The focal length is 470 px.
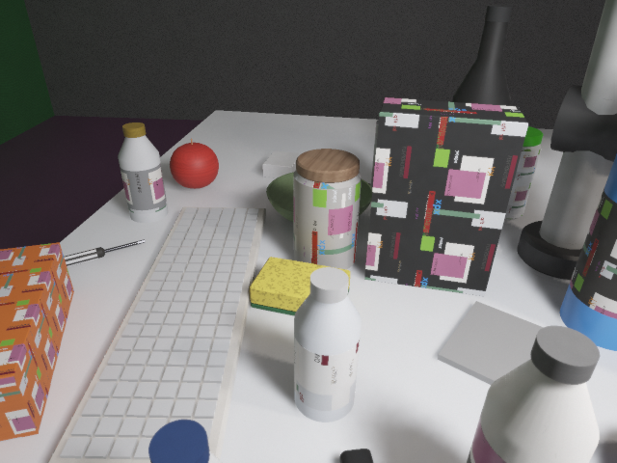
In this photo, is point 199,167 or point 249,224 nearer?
point 249,224

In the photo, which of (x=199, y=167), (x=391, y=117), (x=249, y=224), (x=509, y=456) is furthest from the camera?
(x=199, y=167)

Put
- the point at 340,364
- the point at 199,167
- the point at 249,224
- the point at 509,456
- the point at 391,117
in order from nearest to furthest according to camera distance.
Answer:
1. the point at 509,456
2. the point at 340,364
3. the point at 391,117
4. the point at 249,224
5. the point at 199,167

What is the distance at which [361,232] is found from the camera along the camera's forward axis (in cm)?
69.1

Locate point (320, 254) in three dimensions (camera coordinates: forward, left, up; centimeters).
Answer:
(57.4, -1.5, -2.8)

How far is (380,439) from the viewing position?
0.394 meters

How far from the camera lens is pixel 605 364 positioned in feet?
1.544

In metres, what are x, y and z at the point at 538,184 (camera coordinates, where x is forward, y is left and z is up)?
(0.848, -0.418, 0.085)

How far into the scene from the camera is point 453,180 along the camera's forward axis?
1.641 feet

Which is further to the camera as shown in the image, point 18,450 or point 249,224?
point 249,224

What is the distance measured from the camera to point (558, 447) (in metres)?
0.245

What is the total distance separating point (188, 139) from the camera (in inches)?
40.80

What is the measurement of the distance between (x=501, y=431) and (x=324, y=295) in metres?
0.148

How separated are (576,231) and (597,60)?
0.202 m

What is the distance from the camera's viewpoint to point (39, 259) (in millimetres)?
495

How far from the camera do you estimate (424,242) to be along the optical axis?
1.786 ft

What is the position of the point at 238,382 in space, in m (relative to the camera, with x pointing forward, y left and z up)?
(0.445, 0.067, -0.144)

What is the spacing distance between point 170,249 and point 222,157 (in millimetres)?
372

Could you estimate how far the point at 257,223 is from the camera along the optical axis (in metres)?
0.683

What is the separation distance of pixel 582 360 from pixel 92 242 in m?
0.615

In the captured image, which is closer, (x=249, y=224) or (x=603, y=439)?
(x=603, y=439)

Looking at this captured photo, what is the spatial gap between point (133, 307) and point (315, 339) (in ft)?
0.827

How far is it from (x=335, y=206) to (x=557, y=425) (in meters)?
0.340
